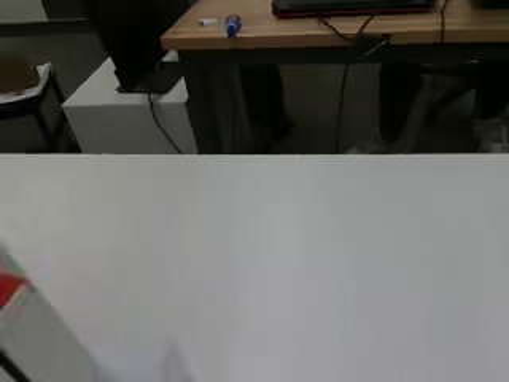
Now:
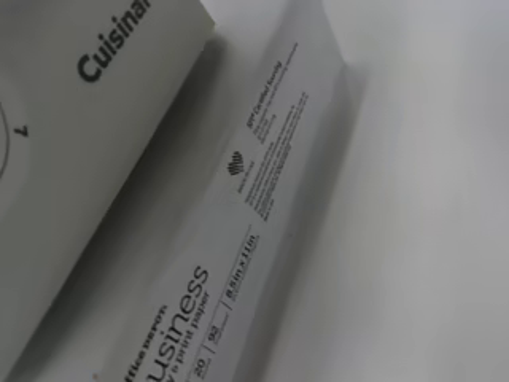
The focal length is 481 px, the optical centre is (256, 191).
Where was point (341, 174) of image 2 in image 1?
out of view
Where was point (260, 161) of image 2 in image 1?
out of view
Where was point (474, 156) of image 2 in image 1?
out of view
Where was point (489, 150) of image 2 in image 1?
out of view
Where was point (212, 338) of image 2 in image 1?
out of view
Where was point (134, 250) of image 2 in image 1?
out of view
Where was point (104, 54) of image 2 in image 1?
out of view
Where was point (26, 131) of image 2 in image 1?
out of view
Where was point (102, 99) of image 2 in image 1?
out of view
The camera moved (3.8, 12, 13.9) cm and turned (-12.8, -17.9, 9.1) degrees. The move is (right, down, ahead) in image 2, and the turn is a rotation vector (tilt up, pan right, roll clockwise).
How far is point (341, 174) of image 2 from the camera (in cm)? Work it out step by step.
In image 1: out of view, so can't triangulate
Estimated depth ≈ 19.6 cm
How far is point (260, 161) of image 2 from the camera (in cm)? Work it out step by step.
In image 1: out of view, so can't triangulate
Estimated depth ≈ 17.2 cm
